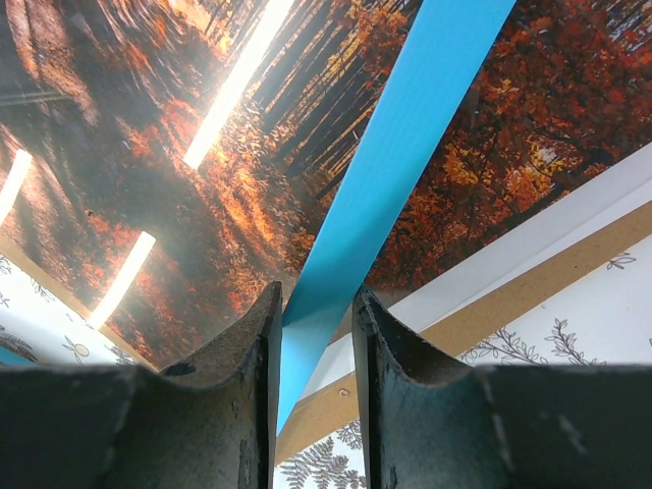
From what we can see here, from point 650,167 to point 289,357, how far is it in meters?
0.136

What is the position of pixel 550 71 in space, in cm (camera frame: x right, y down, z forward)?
(6.7, -5.2, 11.7)

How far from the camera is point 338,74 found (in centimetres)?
12.9

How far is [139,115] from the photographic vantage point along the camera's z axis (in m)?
0.149

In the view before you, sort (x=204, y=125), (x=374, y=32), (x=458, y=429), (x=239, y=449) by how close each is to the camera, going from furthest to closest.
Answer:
(x=204, y=125) > (x=374, y=32) > (x=239, y=449) > (x=458, y=429)

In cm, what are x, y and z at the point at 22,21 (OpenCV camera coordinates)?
(-10.9, -8.1, 14.4)

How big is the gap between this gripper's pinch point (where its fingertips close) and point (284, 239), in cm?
2.6

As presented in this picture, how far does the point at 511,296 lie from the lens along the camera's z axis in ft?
0.488

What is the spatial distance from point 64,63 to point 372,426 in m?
0.163

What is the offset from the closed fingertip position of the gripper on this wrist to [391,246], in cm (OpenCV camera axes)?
(2.8, -1.8, 0.1)

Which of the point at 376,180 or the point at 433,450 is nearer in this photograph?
the point at 433,450

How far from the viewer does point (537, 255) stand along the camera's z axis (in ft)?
0.458

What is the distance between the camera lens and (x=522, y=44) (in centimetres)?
11.6

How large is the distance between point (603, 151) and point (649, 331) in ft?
0.244

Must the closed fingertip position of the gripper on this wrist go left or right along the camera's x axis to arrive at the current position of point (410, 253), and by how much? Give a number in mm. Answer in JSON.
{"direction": "right", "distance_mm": 34}

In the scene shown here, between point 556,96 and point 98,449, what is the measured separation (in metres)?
0.139

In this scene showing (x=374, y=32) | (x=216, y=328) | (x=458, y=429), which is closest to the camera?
(x=458, y=429)

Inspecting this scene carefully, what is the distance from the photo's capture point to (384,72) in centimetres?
12.6

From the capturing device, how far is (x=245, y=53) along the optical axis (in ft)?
0.433

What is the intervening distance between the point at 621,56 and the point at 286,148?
10.4 cm

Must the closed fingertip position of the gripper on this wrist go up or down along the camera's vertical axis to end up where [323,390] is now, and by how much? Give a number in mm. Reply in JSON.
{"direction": "down", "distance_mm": 51}

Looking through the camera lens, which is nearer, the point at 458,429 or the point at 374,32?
the point at 458,429

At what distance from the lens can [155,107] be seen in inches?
5.76

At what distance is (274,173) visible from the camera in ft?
0.484

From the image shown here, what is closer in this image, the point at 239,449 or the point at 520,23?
the point at 239,449

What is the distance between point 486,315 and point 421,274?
3.0 centimetres

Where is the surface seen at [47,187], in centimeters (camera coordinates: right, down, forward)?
(-12.1, -2.5, 17.2)
